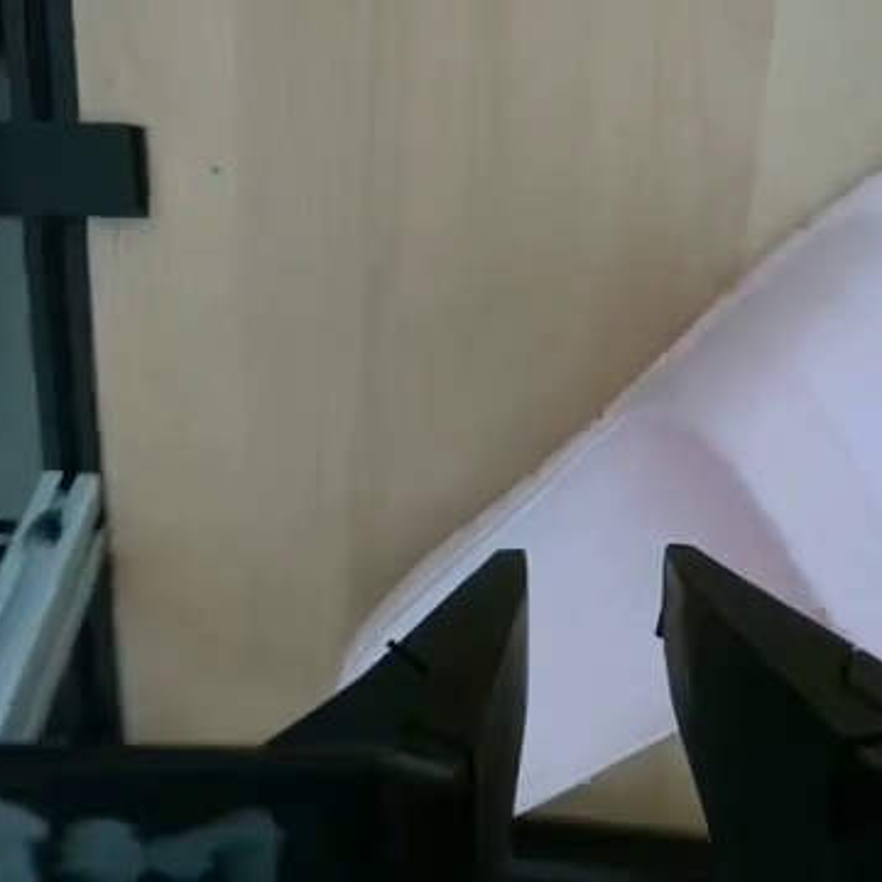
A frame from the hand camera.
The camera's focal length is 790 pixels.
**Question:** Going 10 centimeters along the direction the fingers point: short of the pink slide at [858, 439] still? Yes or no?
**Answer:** no

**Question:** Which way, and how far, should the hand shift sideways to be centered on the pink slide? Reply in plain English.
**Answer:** Estimate: 6.2 centimeters to the right.

